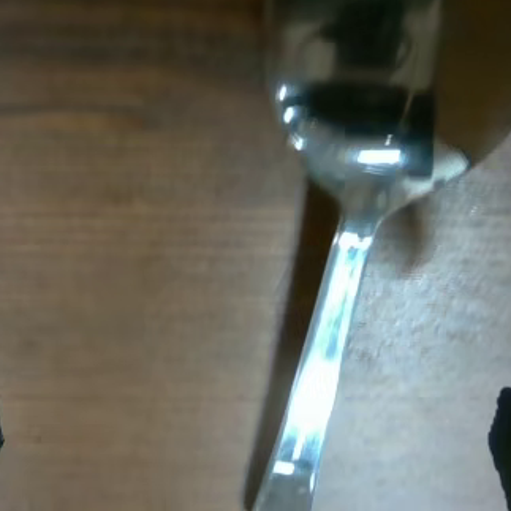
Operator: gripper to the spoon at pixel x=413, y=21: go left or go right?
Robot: For the spoon at pixel x=413, y=21, it's right.
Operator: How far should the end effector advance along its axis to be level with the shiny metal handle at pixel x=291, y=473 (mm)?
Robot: Estimated 30 mm.
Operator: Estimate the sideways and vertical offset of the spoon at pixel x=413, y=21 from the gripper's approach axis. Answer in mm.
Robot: The gripper should go 28 mm right and 67 mm up.
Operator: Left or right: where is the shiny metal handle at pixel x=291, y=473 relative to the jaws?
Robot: Right, as far as I can tell.
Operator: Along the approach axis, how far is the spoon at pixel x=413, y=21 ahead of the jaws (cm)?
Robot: About 1.6 cm along the axis.
